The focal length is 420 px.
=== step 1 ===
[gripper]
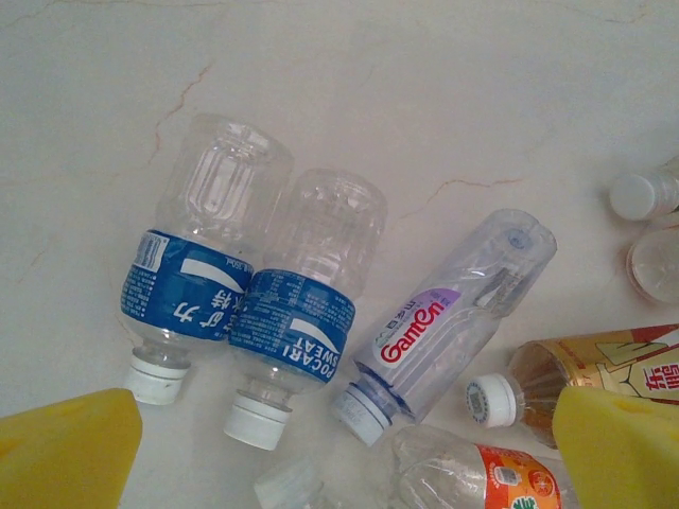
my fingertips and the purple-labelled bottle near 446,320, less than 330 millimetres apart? Yes.
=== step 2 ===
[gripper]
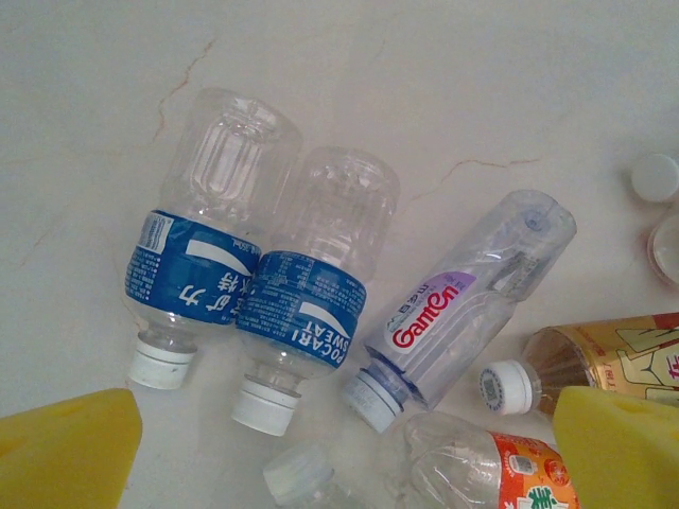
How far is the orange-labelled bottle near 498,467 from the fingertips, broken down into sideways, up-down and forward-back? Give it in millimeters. 78 millimetres to the right, then 114 millimetres down, then 72 millimetres forward.
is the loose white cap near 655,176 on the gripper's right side Yes.
